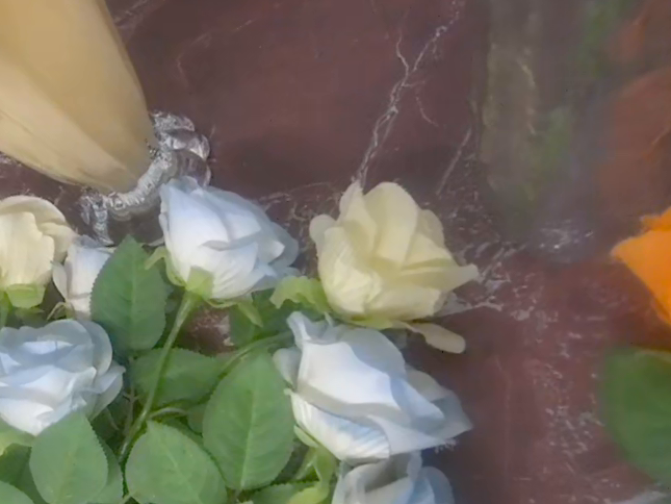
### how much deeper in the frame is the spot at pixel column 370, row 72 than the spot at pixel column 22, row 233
Around 58 millimetres

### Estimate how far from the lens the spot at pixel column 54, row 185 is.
Around 475 millimetres

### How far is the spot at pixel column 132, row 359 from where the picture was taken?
Around 376 millimetres

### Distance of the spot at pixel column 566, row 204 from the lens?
Around 332 millimetres

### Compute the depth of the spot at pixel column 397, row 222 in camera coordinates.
Around 338 millimetres

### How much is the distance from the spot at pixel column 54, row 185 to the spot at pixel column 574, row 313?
Around 320 millimetres

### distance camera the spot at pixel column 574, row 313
Around 369 millimetres

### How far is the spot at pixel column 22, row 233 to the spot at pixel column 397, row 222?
Around 209 millimetres

